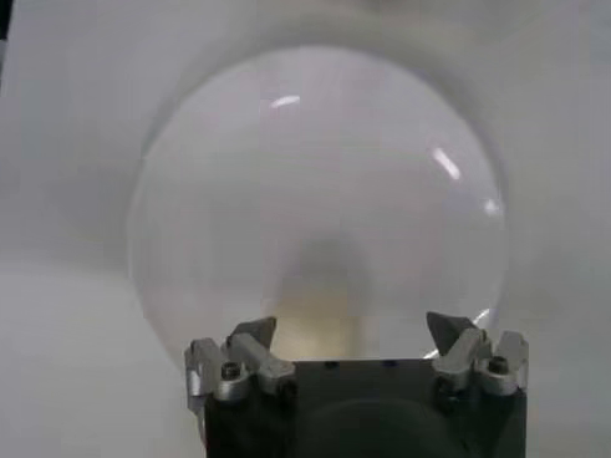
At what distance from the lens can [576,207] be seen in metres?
0.379

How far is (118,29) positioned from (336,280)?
289mm

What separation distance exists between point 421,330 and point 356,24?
29.0 centimetres

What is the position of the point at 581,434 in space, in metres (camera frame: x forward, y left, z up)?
(0.363, -0.264, -0.197)

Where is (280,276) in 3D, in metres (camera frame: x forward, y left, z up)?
(0.359, 0.021, -0.042)

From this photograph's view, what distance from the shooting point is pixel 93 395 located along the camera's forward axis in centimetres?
34.8

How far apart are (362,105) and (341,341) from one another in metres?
0.210

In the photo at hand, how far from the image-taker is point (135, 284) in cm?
34.1

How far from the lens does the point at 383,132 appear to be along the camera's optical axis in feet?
1.205

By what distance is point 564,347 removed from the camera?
36.7cm

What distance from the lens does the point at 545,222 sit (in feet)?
1.236

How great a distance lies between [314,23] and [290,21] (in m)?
0.022

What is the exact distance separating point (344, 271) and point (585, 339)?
24.5cm

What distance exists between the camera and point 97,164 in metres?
0.363

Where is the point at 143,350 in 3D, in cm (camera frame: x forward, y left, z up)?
(35.2, 13.4, -10.1)

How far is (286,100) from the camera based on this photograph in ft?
1.170

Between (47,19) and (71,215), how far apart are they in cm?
16.9

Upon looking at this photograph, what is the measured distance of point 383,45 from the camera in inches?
15.07
